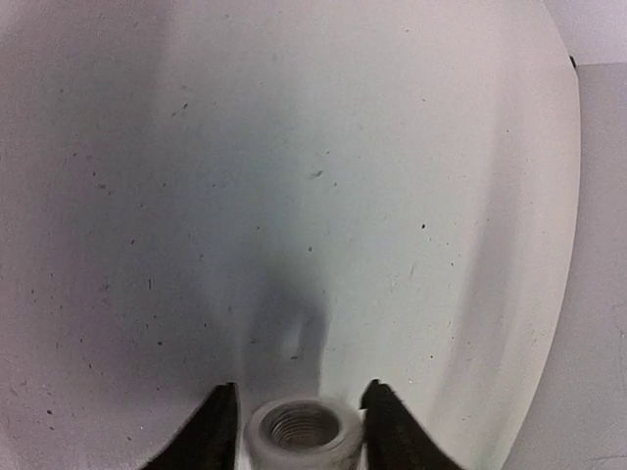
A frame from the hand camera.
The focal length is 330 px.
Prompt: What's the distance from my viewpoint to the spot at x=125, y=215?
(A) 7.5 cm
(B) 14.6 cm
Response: A

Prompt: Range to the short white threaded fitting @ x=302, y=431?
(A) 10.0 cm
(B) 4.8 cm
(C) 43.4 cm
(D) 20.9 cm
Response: A

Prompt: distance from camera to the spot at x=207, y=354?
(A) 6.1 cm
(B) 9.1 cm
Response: B

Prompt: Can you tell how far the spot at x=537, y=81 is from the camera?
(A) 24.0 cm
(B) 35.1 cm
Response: A

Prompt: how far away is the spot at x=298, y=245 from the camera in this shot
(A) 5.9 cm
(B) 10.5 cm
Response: B

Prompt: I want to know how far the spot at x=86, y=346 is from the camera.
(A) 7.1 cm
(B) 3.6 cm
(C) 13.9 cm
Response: A

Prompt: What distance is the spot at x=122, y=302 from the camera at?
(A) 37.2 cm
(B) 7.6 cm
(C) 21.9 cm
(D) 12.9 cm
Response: B

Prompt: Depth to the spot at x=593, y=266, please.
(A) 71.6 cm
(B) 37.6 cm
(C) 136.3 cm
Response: B

